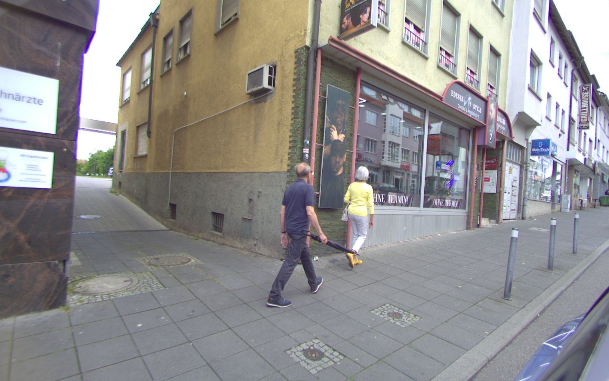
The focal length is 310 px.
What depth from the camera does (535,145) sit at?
1381 centimetres

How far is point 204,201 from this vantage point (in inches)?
316

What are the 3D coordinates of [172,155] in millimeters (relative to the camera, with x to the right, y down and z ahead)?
(-4077, -952, 10055)

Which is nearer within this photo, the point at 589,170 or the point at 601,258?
the point at 601,258

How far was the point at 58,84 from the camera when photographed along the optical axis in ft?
10.6

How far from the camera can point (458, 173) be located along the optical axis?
33.5 ft

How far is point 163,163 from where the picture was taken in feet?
35.2

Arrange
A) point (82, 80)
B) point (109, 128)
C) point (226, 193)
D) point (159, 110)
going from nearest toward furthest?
point (82, 80)
point (226, 193)
point (159, 110)
point (109, 128)

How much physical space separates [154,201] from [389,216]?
8346mm

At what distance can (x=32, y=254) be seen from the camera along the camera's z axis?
5.26 metres

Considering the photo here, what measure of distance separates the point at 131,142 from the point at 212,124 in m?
8.59

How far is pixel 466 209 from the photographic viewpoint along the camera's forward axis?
9.83 meters

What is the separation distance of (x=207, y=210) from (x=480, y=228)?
325 inches

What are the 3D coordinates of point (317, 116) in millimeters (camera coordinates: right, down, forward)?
(292, -1148, 5371)

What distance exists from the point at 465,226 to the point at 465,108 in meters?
3.51

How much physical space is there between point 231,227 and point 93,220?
5.52 m

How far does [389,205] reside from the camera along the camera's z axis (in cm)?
702

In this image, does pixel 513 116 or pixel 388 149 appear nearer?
pixel 513 116

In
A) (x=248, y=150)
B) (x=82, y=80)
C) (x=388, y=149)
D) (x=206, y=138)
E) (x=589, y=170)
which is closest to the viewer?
(x=82, y=80)

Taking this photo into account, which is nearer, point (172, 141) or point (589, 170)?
point (172, 141)

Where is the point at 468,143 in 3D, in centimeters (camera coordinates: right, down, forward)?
(536, -131, 1005)

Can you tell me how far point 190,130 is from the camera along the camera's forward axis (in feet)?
29.7

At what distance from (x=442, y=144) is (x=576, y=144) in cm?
1615
